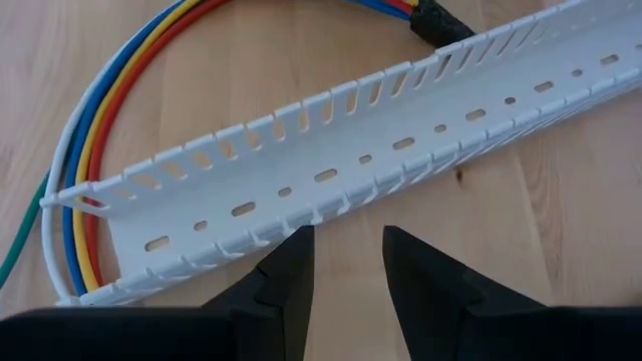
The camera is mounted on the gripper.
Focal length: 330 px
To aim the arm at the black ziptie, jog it 6 cm to the right and 8 cm up.
